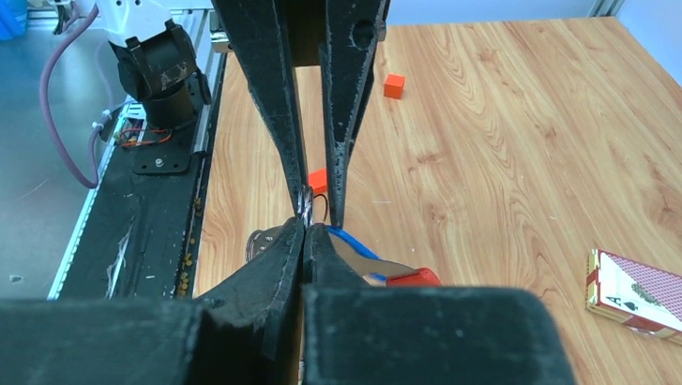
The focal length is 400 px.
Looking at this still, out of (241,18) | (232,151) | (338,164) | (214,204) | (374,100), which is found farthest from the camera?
(374,100)

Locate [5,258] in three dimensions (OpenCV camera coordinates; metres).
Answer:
(-0.370, 0.072, 0.424)

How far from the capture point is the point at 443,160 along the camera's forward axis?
531 mm

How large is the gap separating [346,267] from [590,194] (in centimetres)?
51.0

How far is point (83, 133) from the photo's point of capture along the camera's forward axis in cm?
53.9

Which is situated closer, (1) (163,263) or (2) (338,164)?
(2) (338,164)

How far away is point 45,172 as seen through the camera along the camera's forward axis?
49.7 centimetres

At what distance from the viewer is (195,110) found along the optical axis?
0.560 metres

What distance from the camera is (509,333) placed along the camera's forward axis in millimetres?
32

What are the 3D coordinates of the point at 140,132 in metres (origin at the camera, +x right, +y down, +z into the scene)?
(-0.280, -0.084, 0.544)

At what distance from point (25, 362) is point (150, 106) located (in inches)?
21.09

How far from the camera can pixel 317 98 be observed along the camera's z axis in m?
0.595

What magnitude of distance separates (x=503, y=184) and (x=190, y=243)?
0.385 metres

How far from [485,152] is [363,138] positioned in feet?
0.535

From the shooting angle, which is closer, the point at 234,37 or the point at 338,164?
the point at 234,37

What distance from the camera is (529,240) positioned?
0.464m

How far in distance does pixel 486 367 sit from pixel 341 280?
5.8 centimetres

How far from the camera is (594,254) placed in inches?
17.10

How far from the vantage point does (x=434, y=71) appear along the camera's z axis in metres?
0.645

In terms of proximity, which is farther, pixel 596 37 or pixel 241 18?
pixel 596 37

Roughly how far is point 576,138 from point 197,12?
67.3cm

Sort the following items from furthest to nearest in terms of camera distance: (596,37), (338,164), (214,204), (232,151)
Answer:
(596,37) → (232,151) → (214,204) → (338,164)

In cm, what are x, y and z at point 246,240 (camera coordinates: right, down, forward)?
(-10.7, 5.4, 45.1)
